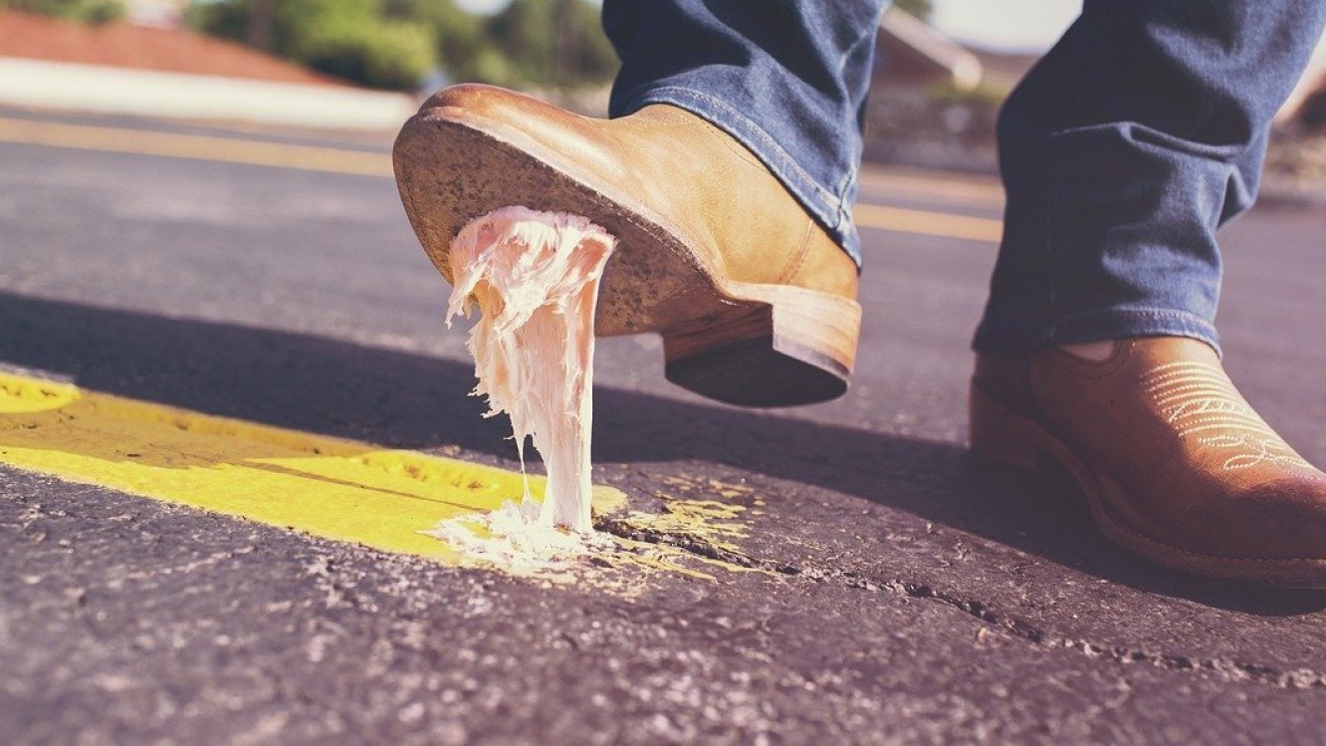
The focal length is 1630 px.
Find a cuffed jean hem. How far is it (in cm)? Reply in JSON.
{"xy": [761, 149], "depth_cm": 83.7}
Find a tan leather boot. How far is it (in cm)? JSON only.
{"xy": [665, 231], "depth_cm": 73.7}
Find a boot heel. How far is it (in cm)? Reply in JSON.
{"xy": [768, 348], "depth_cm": 83.0}
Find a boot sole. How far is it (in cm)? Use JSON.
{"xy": [638, 271], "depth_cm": 75.5}
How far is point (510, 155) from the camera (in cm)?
69.3
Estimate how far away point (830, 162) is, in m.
0.886
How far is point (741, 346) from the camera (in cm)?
83.6
